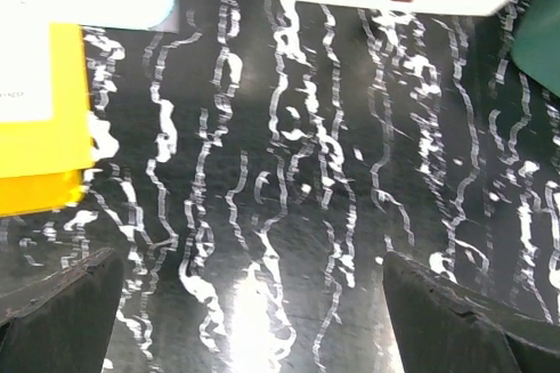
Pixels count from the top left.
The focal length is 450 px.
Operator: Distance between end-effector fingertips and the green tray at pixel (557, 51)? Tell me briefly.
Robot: Around 403 mm, I'd say.
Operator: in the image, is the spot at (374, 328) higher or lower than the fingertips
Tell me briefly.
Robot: The spot at (374, 328) is lower in the image.
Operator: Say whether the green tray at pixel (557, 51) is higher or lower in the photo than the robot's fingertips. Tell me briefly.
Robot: The green tray at pixel (557, 51) is higher in the photo.
